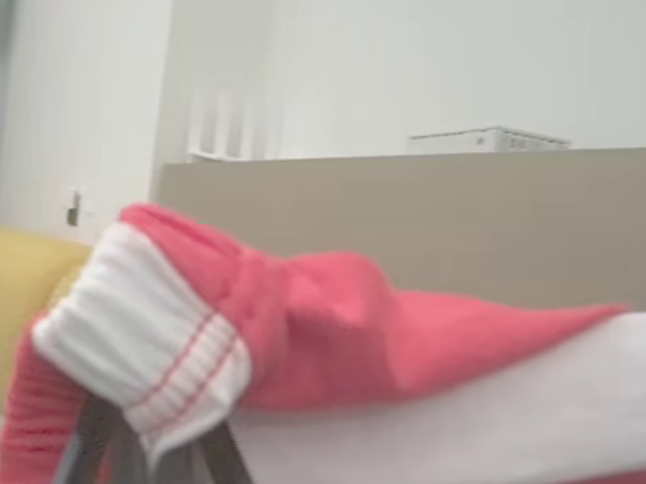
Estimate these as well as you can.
- Hey, which is nearer the camera, the point at (48,135) or the point at (574,26)?
- Going with the point at (574,26).
- Please compute the straight-line distance between the point at (345,84) and the point at (257,129).
- roughly 0.32 m
- Say the depth of the point at (154,66).
- Approximately 1.88 m.
